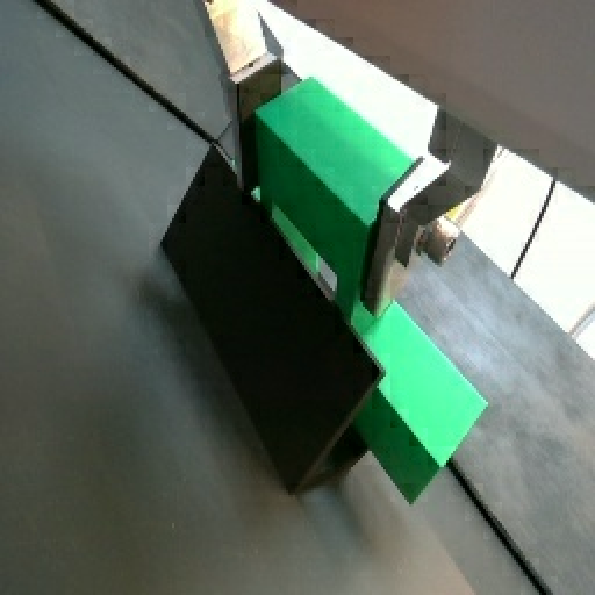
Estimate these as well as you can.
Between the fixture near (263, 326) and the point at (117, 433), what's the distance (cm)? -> 6.7 cm
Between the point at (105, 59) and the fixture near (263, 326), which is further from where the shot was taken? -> the point at (105, 59)
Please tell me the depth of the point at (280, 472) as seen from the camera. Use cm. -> 13.7 cm
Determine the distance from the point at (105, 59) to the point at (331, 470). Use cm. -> 39.4 cm
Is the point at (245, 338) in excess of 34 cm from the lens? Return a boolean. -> false
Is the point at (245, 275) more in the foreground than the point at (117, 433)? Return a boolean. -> false
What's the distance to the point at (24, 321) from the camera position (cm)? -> 9.8 cm
